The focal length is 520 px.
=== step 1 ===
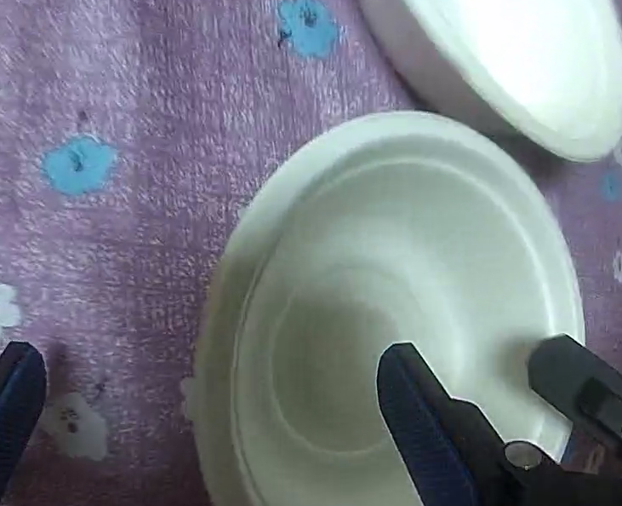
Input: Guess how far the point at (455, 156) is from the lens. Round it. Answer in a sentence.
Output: I'd say 15 centimetres.
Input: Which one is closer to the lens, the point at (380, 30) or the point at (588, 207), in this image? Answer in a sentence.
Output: The point at (380, 30) sits closer.
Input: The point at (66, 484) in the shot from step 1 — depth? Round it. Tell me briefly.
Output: Maybe 13 centimetres.
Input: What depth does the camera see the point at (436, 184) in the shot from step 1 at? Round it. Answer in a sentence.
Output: I'd say 15 centimetres.
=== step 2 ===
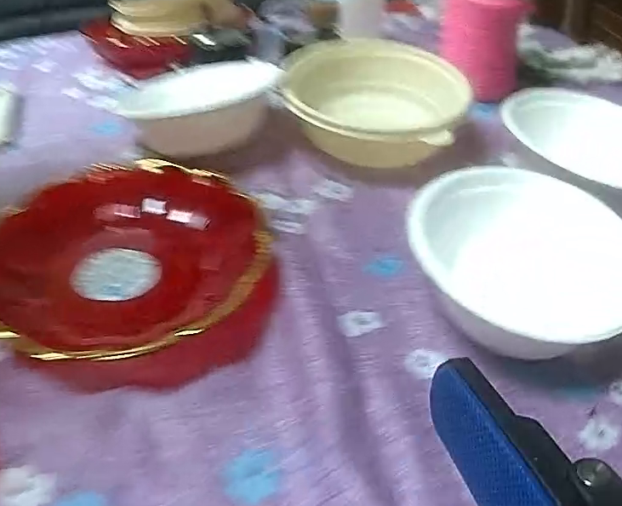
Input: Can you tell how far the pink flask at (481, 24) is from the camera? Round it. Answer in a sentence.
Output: The pink flask at (481, 24) sits about 44 centimetres away.
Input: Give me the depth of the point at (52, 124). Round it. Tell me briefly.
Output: Roughly 43 centimetres.
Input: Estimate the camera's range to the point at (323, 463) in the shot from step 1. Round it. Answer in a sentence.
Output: That's 16 centimetres.
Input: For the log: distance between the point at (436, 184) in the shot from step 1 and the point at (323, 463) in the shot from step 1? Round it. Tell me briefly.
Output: Roughly 9 centimetres in a straight line.
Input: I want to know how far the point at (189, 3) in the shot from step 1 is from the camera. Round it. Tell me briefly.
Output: 16 centimetres, roughly.
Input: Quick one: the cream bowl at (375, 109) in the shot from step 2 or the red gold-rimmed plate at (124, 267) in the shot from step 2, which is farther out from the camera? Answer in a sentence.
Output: That's the cream bowl.
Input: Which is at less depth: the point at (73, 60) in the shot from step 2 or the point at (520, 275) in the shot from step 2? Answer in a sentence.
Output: I'd say the point at (520, 275) in the shot from step 2.
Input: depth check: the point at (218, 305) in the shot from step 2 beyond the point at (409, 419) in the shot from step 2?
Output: yes
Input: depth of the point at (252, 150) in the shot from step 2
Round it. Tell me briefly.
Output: Maybe 39 centimetres.
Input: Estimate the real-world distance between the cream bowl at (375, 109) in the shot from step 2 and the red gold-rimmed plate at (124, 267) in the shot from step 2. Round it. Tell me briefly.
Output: Roughly 25 centimetres in a straight line.
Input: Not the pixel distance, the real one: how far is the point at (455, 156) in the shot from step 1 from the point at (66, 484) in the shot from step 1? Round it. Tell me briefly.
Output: About 14 centimetres, straight-line.
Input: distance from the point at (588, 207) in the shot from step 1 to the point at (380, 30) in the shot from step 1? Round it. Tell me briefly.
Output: Just about 16 centimetres.
